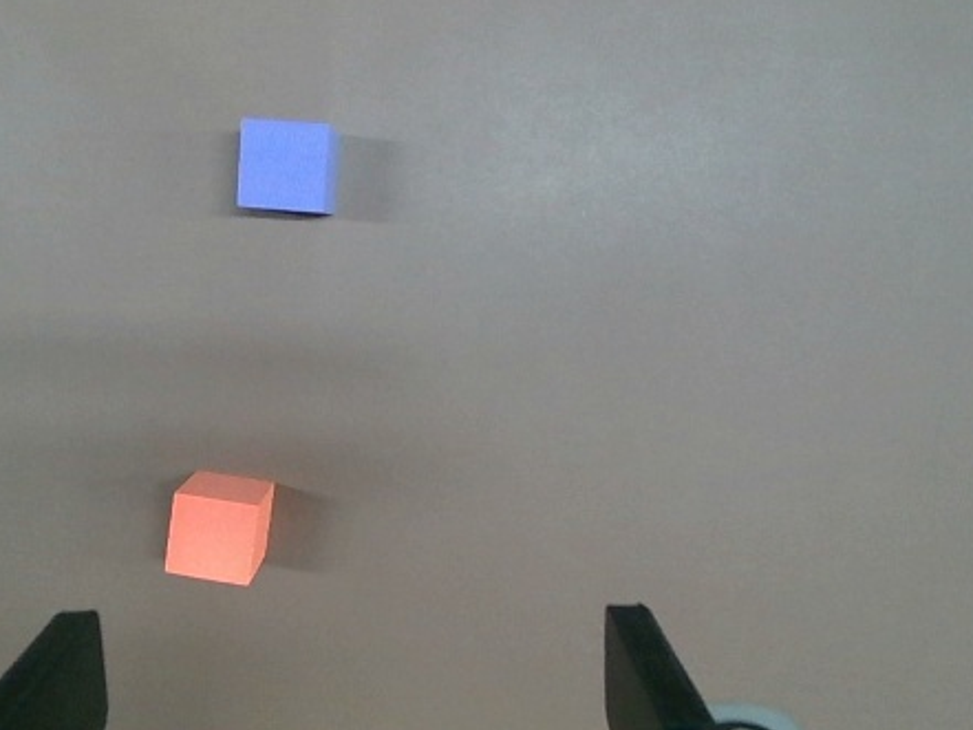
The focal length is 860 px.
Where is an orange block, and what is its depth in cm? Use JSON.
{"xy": [217, 541], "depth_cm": 60.7}
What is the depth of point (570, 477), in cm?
65.2
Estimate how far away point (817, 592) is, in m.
0.65
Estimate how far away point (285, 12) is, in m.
0.62
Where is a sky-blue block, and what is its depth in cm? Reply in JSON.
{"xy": [285, 155], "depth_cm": 57.8}
